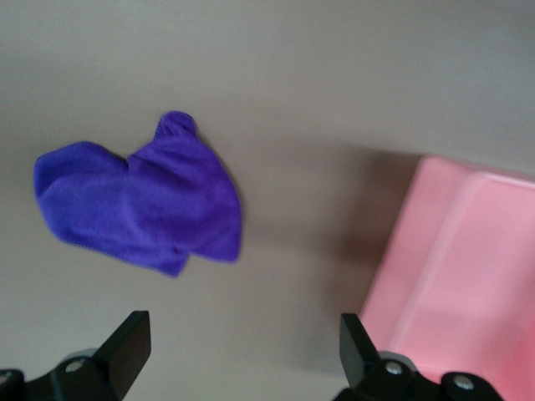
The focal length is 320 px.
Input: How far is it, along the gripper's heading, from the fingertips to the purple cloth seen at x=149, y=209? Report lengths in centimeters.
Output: 16.8 cm
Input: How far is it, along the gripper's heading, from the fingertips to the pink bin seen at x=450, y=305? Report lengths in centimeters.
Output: 23.9 cm
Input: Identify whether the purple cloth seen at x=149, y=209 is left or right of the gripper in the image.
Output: left
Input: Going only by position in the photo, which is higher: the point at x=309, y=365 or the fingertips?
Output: the fingertips
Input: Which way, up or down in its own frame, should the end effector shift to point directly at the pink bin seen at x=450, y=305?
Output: down
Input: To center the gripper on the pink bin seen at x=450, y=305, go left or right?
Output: right
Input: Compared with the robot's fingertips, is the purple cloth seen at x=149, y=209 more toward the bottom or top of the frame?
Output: top
